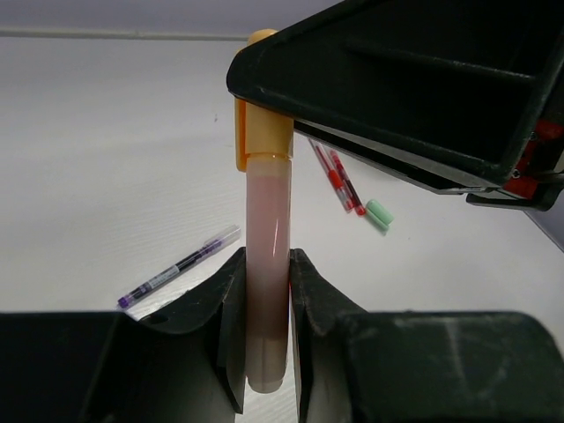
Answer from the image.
**Question:** What's the distance from my viewpoint to the spot at column 23, row 127? Round it. Spell it out.
**Answer:** Fourteen inches

**Question:** What's the distance from my viewpoint to the spot at column 78, row 17? Round it. Spell it out.
**Answer:** Twenty inches

**Question:** What's the distance from my viewpoint to the spot at column 412, row 212? Round it. Spell it out.
**Answer:** Twenty inches

**Question:** What's the distance from my viewpoint to the spot at column 130, row 166? Round it. Spell it out.
**Answer:** Fifteen inches

